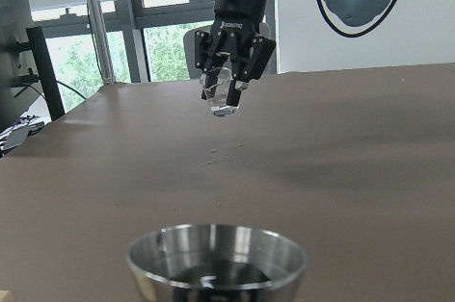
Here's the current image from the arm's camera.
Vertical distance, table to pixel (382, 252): 0 centimeters
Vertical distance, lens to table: 32 centimeters
